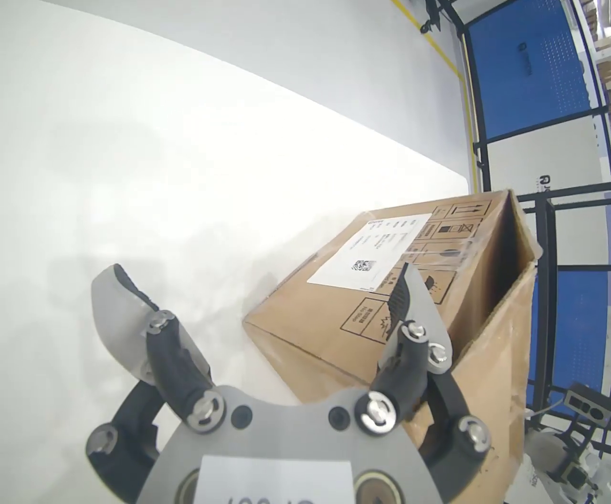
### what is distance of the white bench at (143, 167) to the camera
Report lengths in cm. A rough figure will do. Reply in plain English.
That's 17 centimeters.

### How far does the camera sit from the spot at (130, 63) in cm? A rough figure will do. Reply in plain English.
It's roughly 16 centimeters from the lens.

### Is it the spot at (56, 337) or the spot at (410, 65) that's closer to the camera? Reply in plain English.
The spot at (56, 337) is closest.

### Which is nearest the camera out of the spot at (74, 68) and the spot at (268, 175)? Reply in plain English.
It's the spot at (74, 68).

